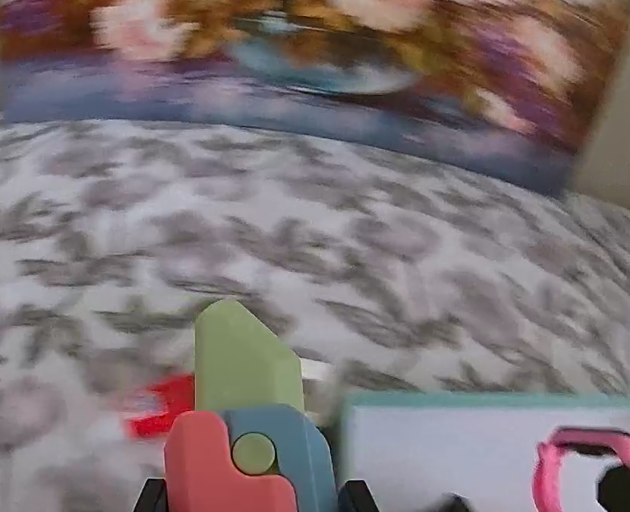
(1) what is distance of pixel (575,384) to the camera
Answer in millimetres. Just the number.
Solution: 304
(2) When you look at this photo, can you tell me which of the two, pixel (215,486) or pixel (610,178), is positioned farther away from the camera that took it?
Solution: pixel (610,178)
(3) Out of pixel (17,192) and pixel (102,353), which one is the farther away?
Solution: pixel (17,192)
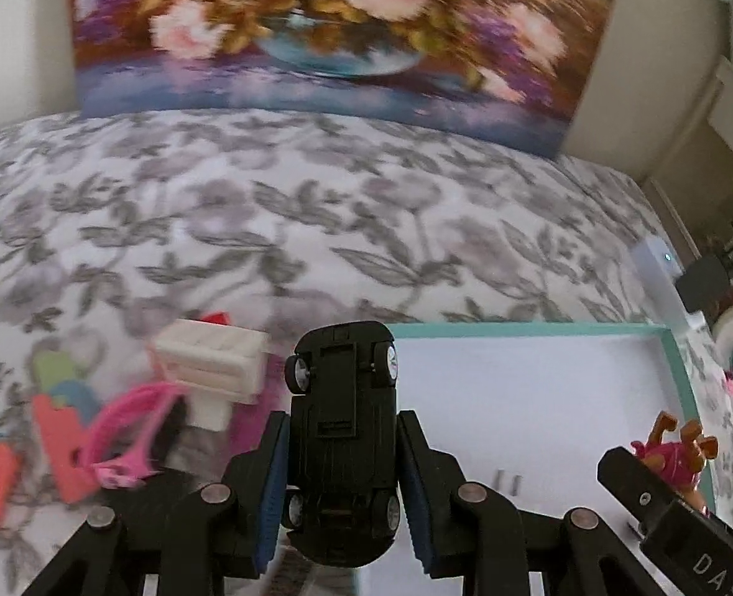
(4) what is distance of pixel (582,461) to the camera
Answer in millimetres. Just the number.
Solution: 213
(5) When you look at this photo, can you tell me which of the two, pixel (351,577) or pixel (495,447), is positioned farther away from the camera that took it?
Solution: pixel (495,447)
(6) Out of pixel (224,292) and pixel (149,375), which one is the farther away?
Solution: pixel (224,292)
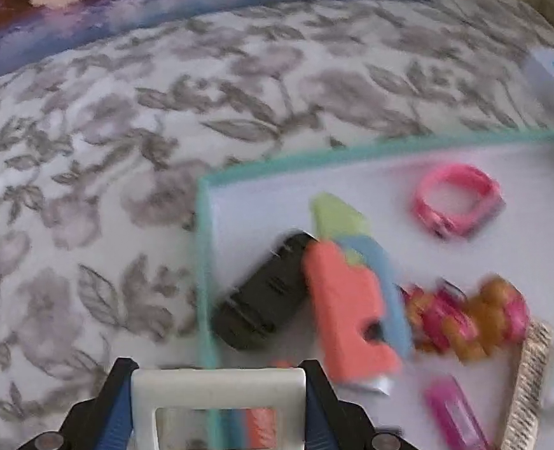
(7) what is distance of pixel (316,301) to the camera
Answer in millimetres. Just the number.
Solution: 183
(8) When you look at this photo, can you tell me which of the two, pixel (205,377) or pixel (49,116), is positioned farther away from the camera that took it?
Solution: pixel (49,116)
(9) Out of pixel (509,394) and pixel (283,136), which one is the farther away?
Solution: pixel (283,136)
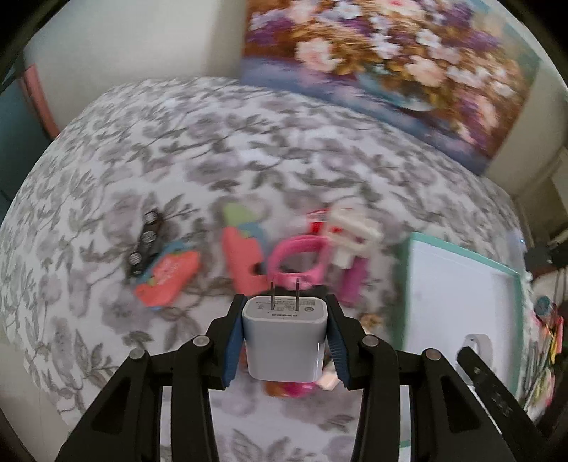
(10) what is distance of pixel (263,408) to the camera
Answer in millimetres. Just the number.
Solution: 154
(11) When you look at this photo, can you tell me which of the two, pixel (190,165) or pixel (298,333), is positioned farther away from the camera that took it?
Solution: pixel (190,165)
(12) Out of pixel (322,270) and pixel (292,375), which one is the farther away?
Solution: pixel (322,270)
